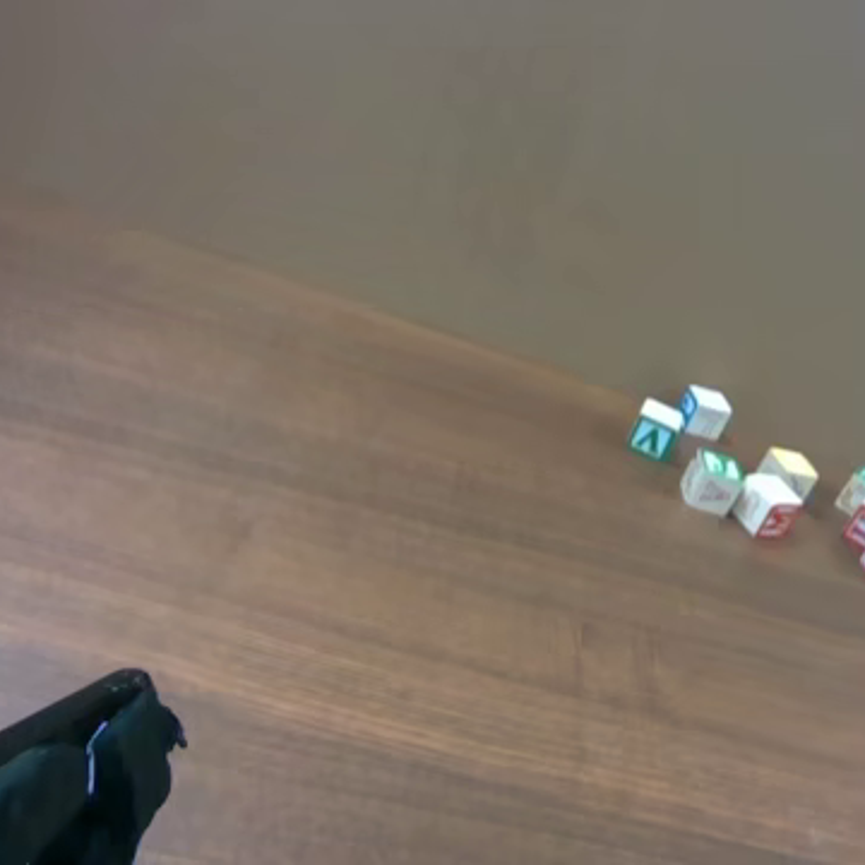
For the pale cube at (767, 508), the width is 4 centimetres.
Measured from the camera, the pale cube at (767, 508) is 51 centimetres away.
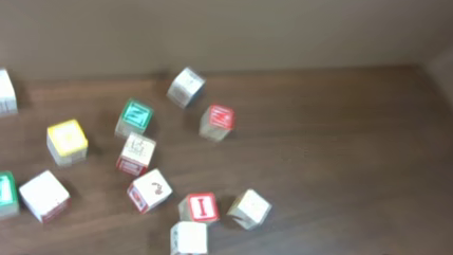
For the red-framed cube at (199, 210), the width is 4 centimetres.
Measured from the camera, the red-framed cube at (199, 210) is 37 centimetres away.
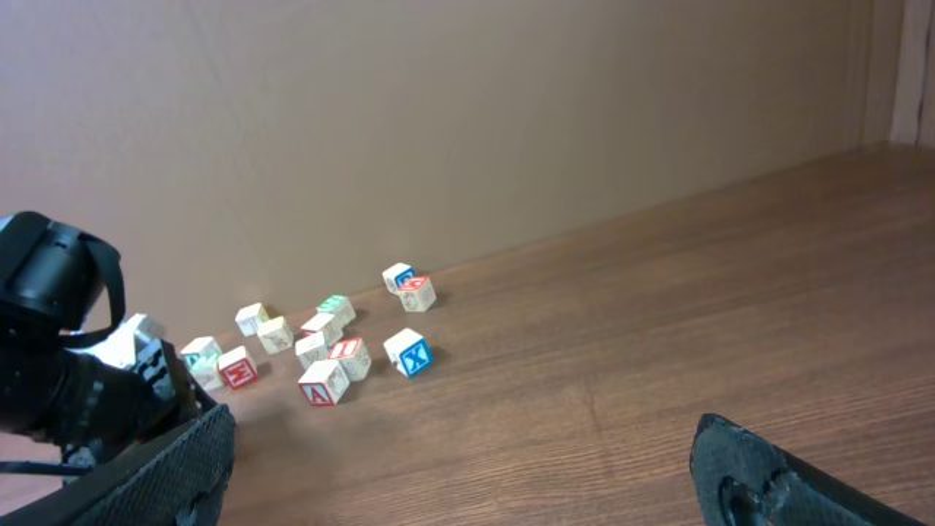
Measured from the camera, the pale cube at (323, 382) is 42 centimetres away.
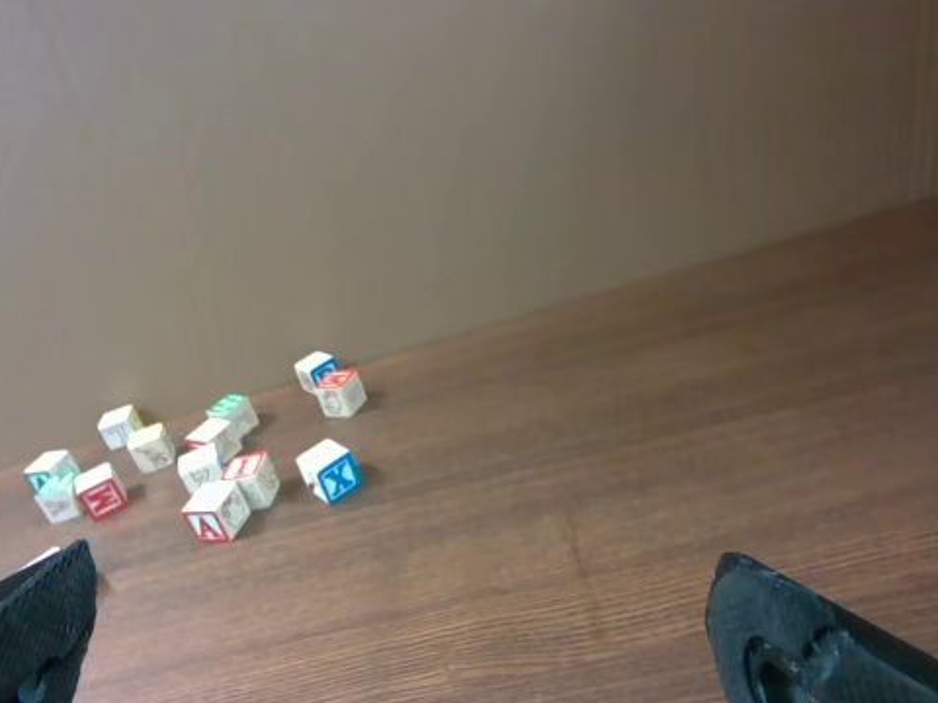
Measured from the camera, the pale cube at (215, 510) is 42 centimetres away.
